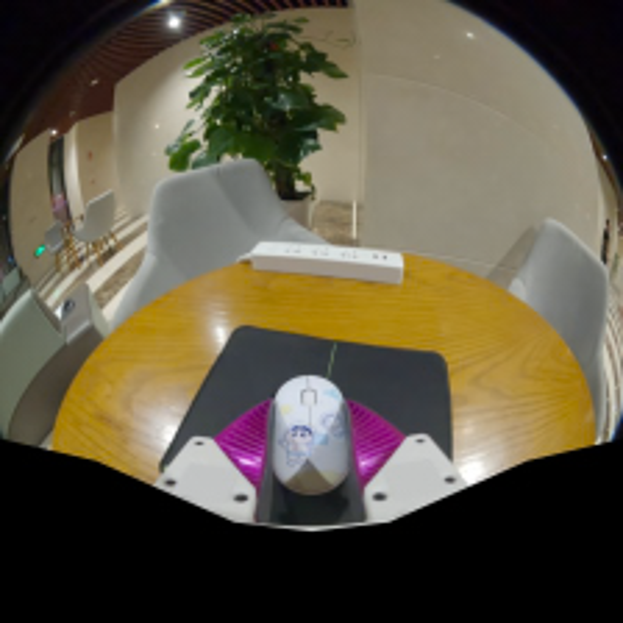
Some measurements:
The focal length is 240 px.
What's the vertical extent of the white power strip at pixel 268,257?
It's 1.2 inches tall.
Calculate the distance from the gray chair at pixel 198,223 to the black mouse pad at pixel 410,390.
Best guess: 35.7 inches.
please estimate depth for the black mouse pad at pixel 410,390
Estimated at 8.3 inches.
